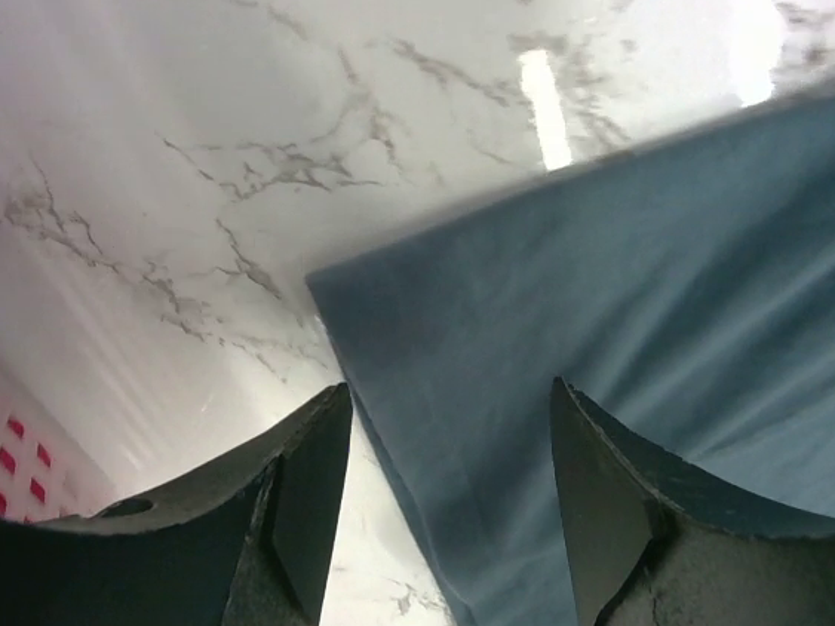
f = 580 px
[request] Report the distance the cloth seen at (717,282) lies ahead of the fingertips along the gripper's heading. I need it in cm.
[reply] The fingertips would draw even with the cloth seen at (717,282) after a forward move of 5.4 cm.
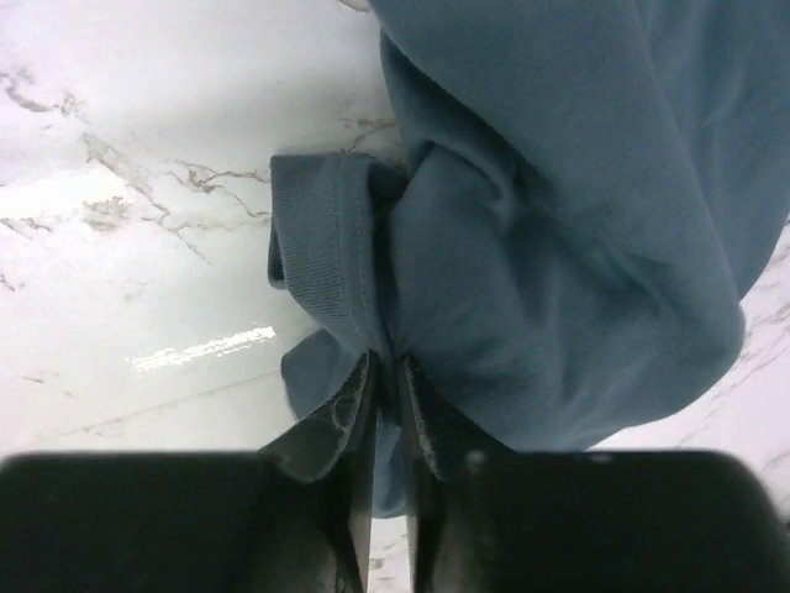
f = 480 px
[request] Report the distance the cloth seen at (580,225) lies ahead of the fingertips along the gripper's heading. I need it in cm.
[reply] The fingertips would draw even with the cloth seen at (580,225) after a forward move of 2.7 cm.
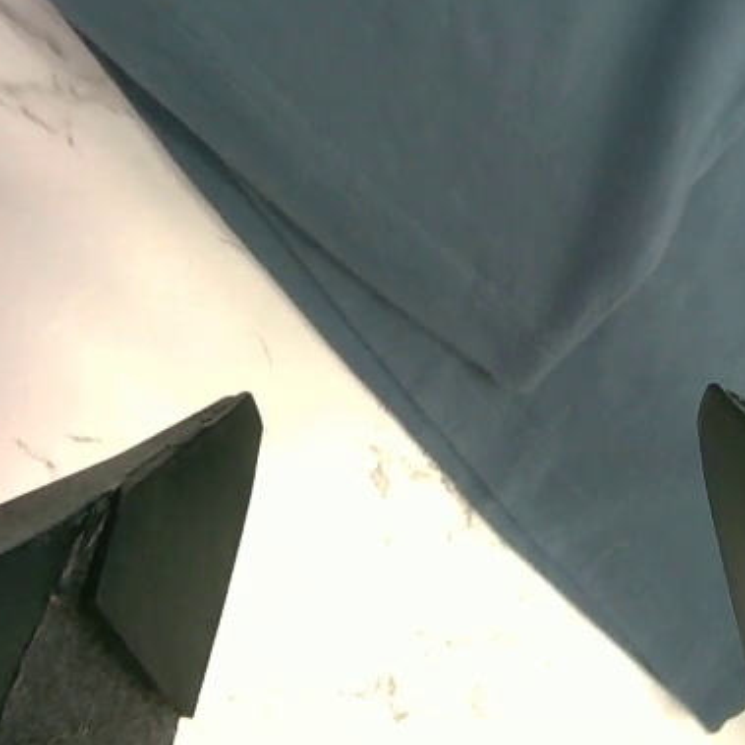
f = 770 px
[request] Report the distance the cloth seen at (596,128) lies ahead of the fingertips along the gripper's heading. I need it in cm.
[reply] The fingertips would draw even with the cloth seen at (596,128) after a forward move of 9.2 cm.
